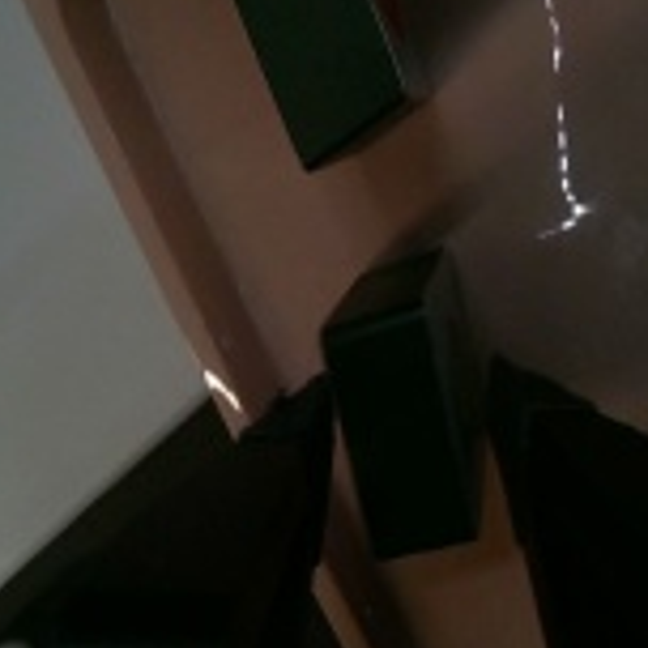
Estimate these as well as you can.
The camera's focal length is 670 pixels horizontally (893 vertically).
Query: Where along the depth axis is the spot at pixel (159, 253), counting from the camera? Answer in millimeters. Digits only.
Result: 155
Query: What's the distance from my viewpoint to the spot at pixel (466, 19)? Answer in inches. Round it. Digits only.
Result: 5
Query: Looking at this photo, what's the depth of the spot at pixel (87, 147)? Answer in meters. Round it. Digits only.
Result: 0.16
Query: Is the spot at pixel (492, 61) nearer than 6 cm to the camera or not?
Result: No
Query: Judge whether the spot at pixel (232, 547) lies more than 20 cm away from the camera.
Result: No
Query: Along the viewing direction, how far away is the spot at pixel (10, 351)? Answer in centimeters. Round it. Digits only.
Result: 18
